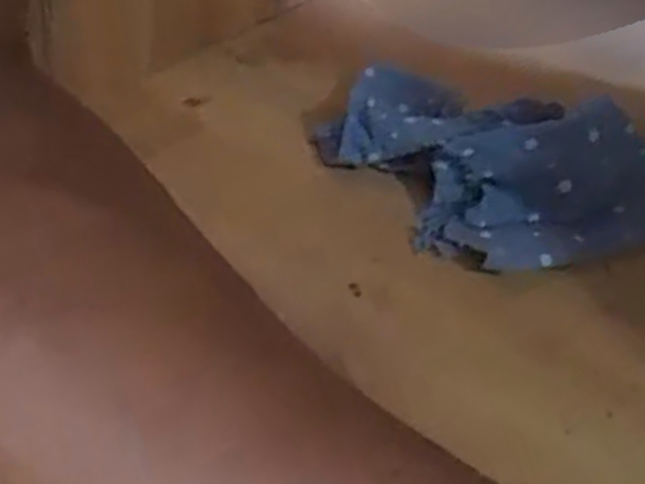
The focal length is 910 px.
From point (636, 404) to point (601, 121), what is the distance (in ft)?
0.523

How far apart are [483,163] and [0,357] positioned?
0.361 meters

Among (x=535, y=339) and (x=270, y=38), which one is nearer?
(x=535, y=339)

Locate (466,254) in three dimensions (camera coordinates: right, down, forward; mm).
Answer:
(74, 6, 469)

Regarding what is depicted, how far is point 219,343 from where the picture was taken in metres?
0.152

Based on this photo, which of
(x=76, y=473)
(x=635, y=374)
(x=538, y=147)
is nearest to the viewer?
(x=76, y=473)

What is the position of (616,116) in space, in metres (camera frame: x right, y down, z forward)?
(0.159, -0.068, 0.495)

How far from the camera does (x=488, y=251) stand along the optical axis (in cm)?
46.7

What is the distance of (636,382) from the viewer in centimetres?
41.3

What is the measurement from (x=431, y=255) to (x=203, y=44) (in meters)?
0.231

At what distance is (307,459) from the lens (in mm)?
143

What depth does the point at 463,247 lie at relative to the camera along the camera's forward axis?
471 millimetres

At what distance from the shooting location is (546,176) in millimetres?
483

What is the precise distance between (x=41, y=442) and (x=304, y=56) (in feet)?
1.536

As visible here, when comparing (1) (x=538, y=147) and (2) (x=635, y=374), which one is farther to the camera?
(1) (x=538, y=147)

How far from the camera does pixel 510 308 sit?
1.441 ft

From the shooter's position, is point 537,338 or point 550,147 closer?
point 537,338

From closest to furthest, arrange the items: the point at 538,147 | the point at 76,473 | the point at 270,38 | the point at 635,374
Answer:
the point at 76,473
the point at 635,374
the point at 538,147
the point at 270,38

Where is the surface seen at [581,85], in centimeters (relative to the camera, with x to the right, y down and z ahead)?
(19.5, -11.8, 68.8)

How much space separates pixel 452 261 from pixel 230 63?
0.718 feet

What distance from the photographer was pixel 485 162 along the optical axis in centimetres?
48.0

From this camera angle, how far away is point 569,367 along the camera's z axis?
41.9cm

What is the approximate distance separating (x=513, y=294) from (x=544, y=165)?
0.262 ft
